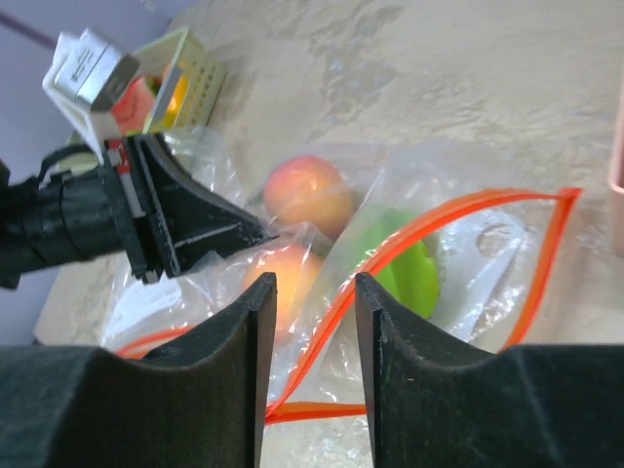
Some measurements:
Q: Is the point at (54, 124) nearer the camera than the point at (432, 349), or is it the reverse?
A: The point at (432, 349) is closest.
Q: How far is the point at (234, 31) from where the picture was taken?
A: Roughly 611 millimetres from the viewpoint.
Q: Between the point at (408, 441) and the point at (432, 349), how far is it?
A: I'd say 17 millimetres.
